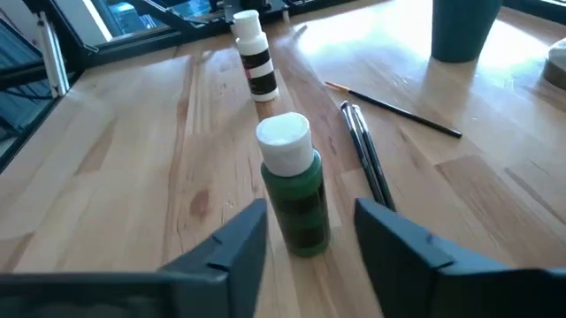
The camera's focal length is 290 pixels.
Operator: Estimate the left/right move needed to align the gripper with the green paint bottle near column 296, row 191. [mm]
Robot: Left: 6 mm.
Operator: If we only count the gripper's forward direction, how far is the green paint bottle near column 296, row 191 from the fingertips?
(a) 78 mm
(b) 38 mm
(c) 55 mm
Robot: b
